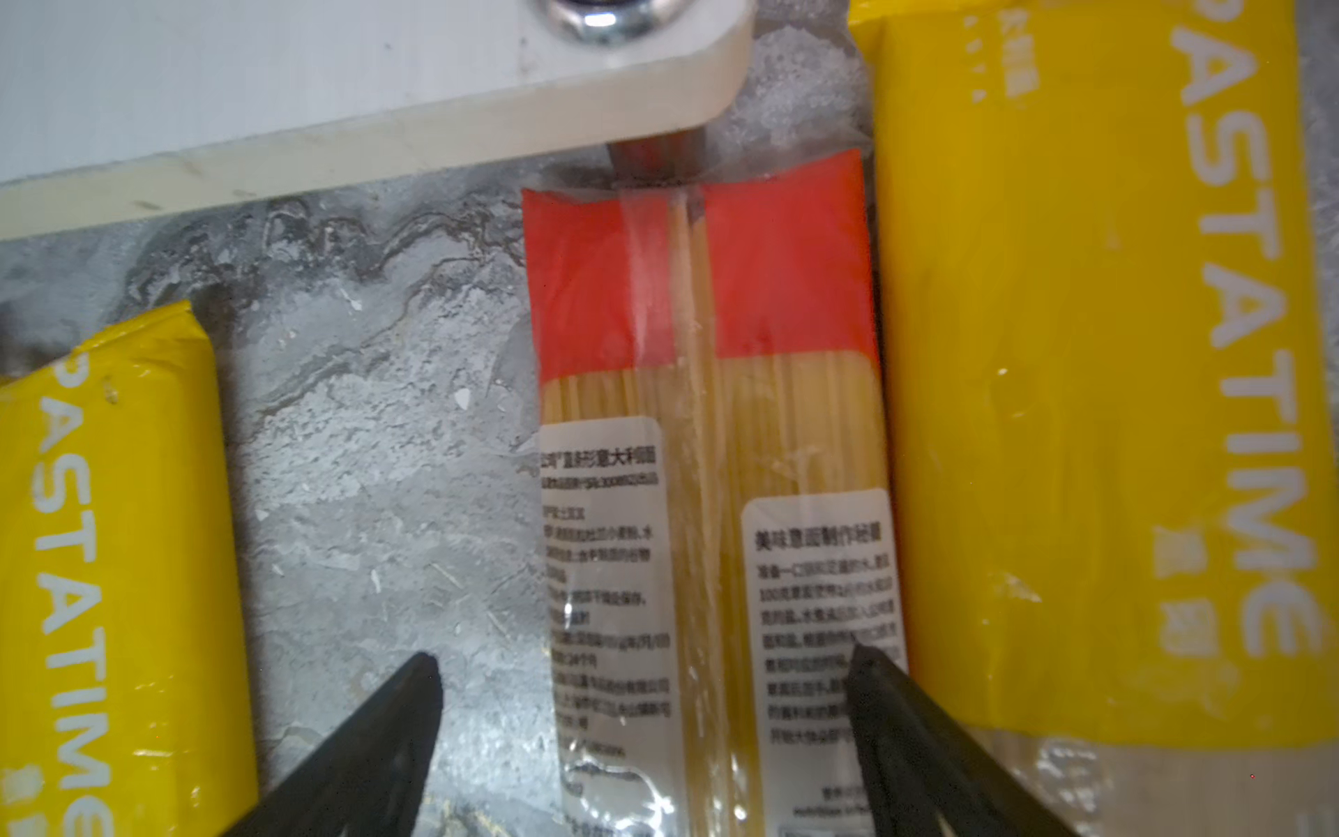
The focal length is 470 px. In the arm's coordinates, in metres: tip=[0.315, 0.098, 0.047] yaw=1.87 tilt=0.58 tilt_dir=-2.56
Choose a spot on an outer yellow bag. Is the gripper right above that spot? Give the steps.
Outer yellow bag: at (127, 754)
Where the gripper would land: (637, 661)
Error right in the picture ≈ -0.137 m
Error up in the picture ≈ -0.032 m
Picture right, in the arm's axes = (cos(yaw), sin(yaw)) = (cos(1.87), sin(1.87)) = (-0.295, 0.956)
Picture up, in the arm's axes = (-sin(yaw), cos(yaw)) = (-0.956, -0.295)
Move = error right * picture right + error up * picture up = -0.137 * (-0.295, 0.956) + (-0.032) * (-0.956, -0.295) = (0.071, -0.122) m
Target = tip + move = (0.315, 0.098) + (0.071, -0.122) = (0.386, -0.024) m
Length of the move = sqrt(0.071^2 + (-0.122)^2) = 0.141 m
Lined up (within 0.02 m)? 0.141 >= 0.02, so no
